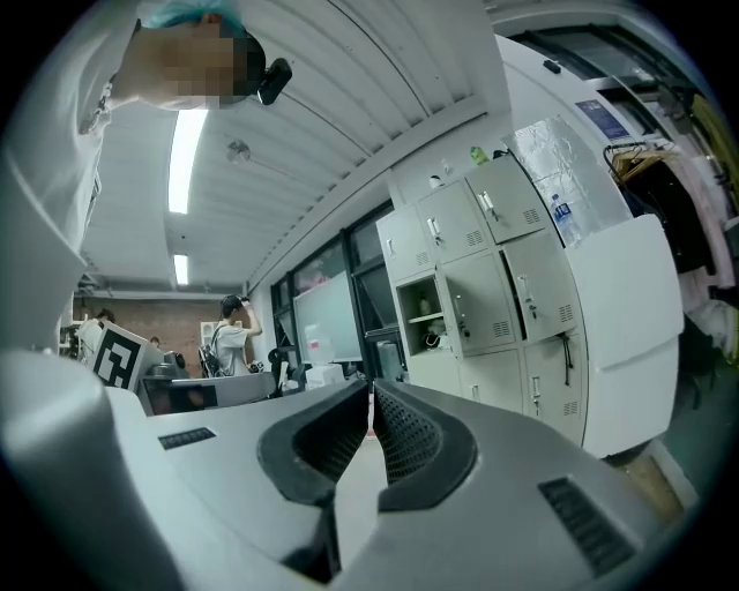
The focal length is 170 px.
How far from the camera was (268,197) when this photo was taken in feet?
6.009

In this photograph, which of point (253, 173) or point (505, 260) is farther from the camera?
point (253, 173)

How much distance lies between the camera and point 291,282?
3.338m

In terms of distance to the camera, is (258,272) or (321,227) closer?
(321,227)

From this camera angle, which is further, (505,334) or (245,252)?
(245,252)

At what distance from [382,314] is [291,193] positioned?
1.919 m

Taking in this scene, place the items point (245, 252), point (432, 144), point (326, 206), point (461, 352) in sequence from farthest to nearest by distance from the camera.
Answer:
point (245, 252)
point (326, 206)
point (432, 144)
point (461, 352)

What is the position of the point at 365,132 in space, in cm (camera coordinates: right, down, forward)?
(-4.3, -157.6, 132.7)

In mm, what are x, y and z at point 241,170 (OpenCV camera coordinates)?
(-1319, -1286, 1329)

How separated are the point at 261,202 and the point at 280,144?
85.5 centimetres

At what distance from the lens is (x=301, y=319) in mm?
3097

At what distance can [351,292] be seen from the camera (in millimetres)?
2193

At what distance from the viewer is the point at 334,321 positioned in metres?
2.522

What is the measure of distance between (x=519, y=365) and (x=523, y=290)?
13.56 inches

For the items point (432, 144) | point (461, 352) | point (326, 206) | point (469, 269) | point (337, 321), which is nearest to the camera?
point (461, 352)

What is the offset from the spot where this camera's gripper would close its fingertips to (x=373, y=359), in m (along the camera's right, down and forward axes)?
(0.052, 0.754, 1.987)

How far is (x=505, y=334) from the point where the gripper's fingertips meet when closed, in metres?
0.841

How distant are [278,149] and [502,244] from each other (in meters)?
1.981

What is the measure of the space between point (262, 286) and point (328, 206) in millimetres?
2804

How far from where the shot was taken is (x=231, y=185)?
1443mm

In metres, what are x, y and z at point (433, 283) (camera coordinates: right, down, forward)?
(0.443, -0.080, 1.172)

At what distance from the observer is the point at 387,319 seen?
2208mm

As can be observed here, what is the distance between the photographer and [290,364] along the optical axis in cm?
338.9

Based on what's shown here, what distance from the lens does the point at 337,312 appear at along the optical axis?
97.69 inches

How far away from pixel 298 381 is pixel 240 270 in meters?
2.765

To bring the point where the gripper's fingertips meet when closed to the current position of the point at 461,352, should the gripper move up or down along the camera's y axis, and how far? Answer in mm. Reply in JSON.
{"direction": "down", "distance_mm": 164}

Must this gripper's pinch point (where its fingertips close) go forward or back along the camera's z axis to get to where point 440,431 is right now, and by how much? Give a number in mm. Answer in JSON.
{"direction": "back", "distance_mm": 54}
